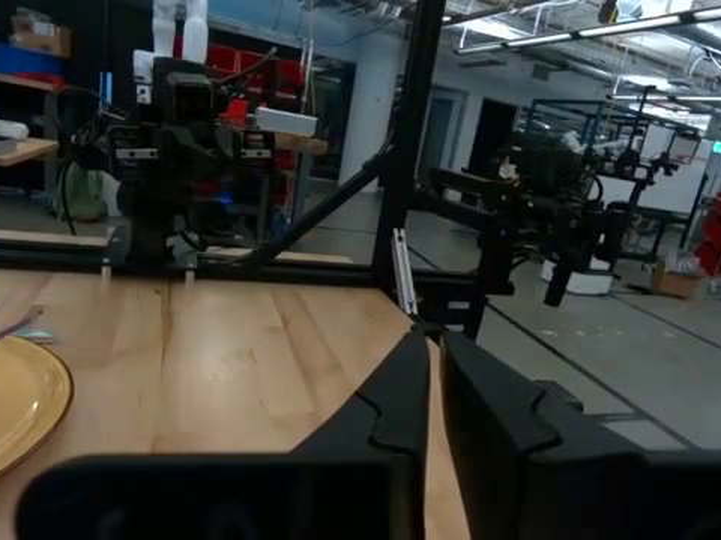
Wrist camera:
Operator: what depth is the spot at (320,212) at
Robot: Roughly 75.6 centimetres
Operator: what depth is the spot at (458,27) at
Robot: Roughly 557.9 centimetres
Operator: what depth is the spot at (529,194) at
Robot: Roughly 85.2 centimetres
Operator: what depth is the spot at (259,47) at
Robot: Roughly 509.0 centimetres
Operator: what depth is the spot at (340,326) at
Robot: Roughly 63.9 centimetres
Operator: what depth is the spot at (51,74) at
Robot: Roughly 416.1 centimetres
